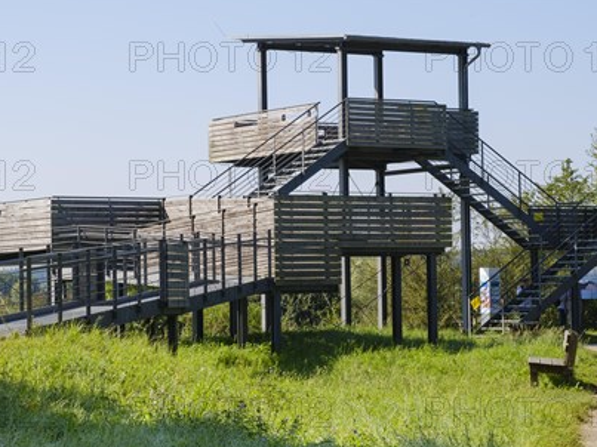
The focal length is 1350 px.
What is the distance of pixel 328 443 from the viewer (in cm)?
1344

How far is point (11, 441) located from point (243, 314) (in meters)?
17.7

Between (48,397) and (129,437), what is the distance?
2.38 m

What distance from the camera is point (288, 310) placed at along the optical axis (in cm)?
4808

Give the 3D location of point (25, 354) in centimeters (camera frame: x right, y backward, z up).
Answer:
(-330, -1631, -159)

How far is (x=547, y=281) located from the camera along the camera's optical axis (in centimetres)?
3482

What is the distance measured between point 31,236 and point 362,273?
21525mm

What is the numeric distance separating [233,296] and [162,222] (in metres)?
7.46

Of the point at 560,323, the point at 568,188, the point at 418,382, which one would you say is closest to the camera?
the point at 418,382

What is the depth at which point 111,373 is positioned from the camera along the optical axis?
53.9 feet

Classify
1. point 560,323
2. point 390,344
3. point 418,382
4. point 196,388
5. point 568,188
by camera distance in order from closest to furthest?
point 196,388 → point 418,382 → point 390,344 → point 560,323 → point 568,188

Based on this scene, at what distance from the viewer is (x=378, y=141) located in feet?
110

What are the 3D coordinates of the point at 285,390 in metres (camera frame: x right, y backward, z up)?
(-0.21, -21.56, -2.66)

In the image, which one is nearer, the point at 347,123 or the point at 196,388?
the point at 196,388

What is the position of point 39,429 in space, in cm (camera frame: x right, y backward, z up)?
(-244, -1269, -195)

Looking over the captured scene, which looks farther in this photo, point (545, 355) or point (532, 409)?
point (545, 355)

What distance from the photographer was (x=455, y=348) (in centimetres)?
2864

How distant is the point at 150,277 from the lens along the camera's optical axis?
3270 centimetres

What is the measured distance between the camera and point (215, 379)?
60.9 feet

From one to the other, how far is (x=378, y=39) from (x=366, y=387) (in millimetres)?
14267

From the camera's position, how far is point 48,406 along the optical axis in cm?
1386

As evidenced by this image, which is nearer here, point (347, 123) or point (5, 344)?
point (5, 344)

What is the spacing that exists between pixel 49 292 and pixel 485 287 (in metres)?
18.3
